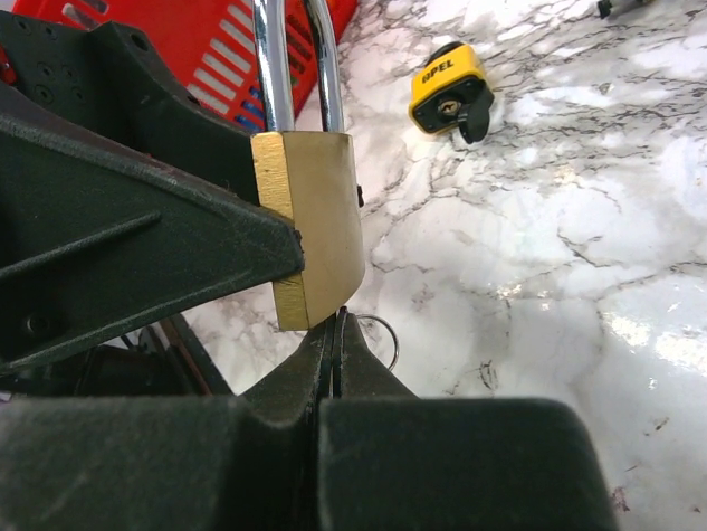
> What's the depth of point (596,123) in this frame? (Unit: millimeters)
Its depth is about 210 millimeters.
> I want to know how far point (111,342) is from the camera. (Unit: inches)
The depth is 19.3 inches.
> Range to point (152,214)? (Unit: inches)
Close to 4.1 inches.
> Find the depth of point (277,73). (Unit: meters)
0.106 meters.
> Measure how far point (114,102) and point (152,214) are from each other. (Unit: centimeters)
9.9 centimeters or so.
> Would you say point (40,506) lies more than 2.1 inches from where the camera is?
no
